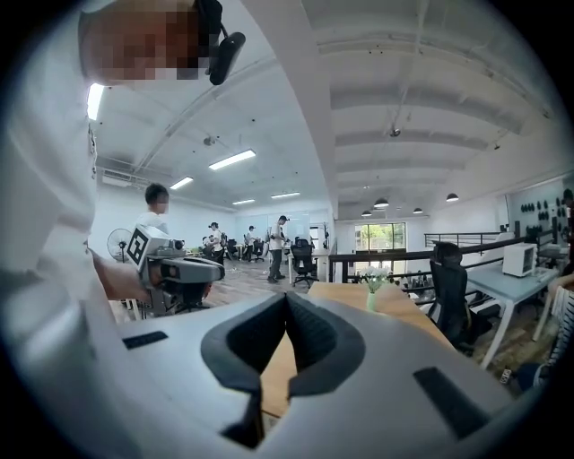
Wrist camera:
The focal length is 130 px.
Could you check which is nearer to the camera, the spot at column 252, row 269 or the small vase at pixel column 371, row 295?
Answer:
The small vase at pixel column 371, row 295
For my depth test, please say which of the spot at column 211, row 276 and the spot at column 171, row 197 is the farther object.
Answer:
The spot at column 171, row 197
what is distance of the spot at column 270, row 205 to the camera
Answer:
~19.6 ft
Depth of the spot at column 197, row 154 from the viewer?
Answer:
~10.7 ft
How far does the small vase at pixel column 371, row 295 sit from the spot at column 272, row 136?
Answer:
~11.6 ft
